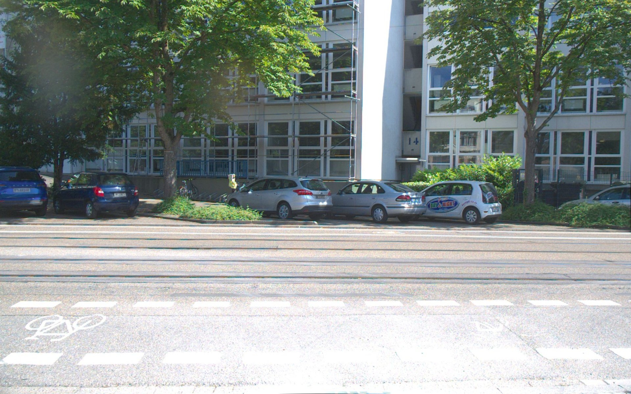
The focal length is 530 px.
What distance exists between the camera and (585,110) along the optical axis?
99.3ft

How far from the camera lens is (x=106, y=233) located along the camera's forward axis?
13.4 m

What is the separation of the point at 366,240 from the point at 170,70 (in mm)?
10697

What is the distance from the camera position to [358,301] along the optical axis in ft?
21.7

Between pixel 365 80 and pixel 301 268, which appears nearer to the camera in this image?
pixel 301 268

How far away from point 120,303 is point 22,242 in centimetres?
643

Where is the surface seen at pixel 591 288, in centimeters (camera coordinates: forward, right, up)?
(758, 387, -129)

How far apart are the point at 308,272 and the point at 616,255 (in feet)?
21.7

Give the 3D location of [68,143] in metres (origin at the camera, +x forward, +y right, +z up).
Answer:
(22.23, -10.55, 2.01)

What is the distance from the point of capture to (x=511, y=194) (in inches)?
970

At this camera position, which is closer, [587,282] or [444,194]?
[587,282]

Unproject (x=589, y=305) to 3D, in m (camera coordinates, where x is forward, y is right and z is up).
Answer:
(6.62, 3.35, -1.33)

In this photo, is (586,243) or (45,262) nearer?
(45,262)

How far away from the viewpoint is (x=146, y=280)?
302 inches

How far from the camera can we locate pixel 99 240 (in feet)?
38.9

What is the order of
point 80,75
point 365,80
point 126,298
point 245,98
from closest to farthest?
point 126,298 < point 80,75 < point 365,80 < point 245,98

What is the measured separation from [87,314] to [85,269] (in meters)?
2.66

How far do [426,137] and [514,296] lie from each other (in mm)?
25611

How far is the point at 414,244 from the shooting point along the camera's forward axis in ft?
39.7

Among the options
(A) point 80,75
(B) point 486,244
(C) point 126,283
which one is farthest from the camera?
(A) point 80,75

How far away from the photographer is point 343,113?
1045 inches

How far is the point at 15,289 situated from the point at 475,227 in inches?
531

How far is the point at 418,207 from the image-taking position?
18091 mm
